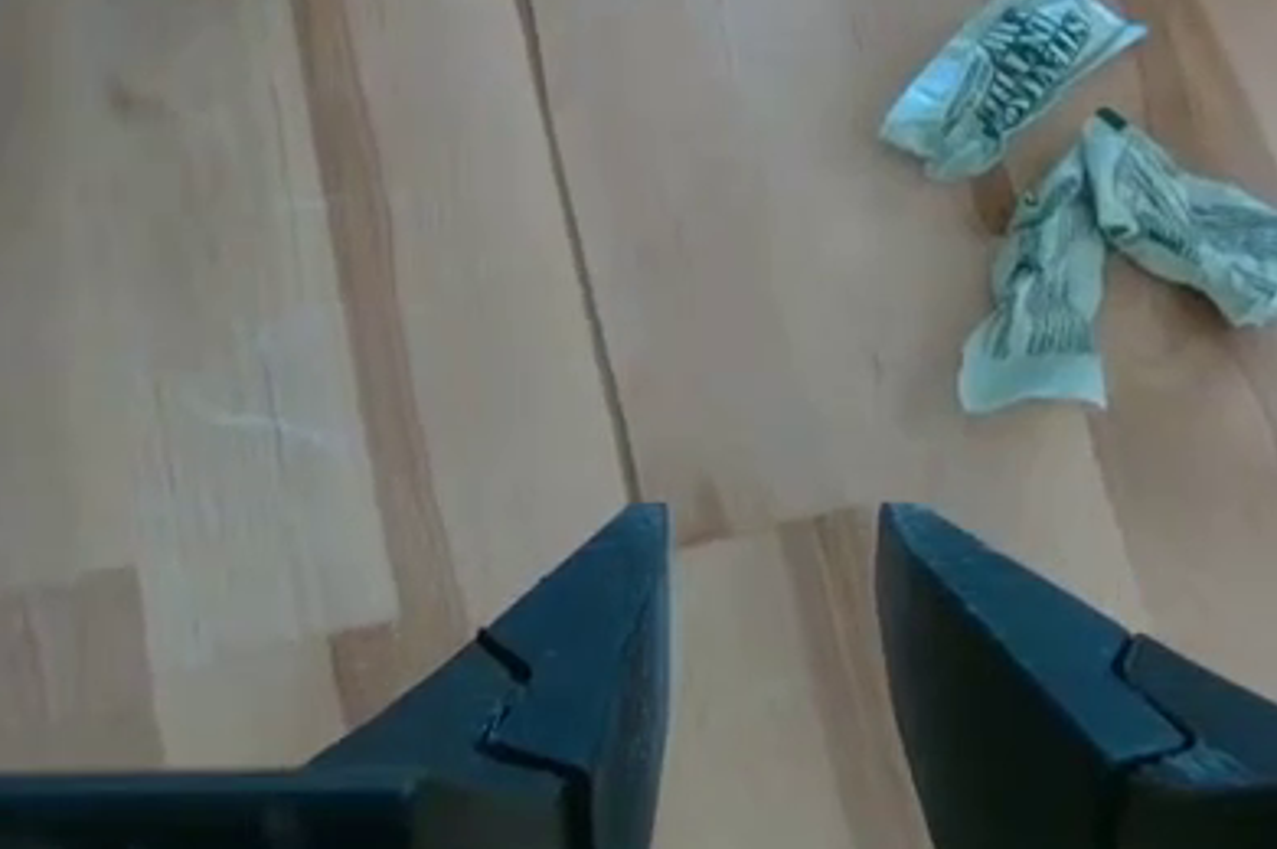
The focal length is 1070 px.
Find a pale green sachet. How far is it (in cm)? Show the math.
Location: (1040, 40)
Edges: (962, 31), (1042, 113)
Span in pixels = √((1042 − 962)² + (113 − 31)²) = 115 px
Actual span ≈ 2.2 cm
Distance = focal length × actual span ÷ span in pixels = 1070 × 2.2 ÷ 115 = 20.5 cm
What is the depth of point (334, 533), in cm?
19.0
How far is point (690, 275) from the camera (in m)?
0.203
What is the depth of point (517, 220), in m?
0.203
